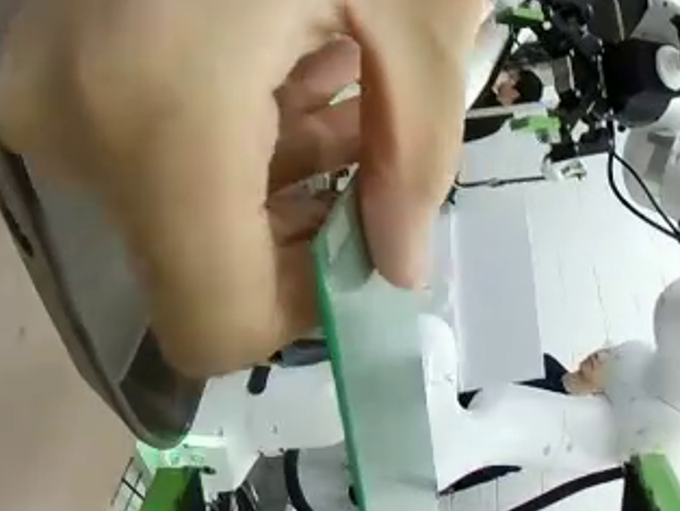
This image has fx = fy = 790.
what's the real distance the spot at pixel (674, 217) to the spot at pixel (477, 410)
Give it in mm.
~384 mm
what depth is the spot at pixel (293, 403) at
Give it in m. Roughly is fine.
~0.99 m
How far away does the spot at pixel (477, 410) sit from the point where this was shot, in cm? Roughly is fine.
~98 cm
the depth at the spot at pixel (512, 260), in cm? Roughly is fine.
~239 cm
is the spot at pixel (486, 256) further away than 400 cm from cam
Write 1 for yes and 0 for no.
0
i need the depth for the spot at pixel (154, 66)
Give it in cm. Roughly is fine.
~12 cm
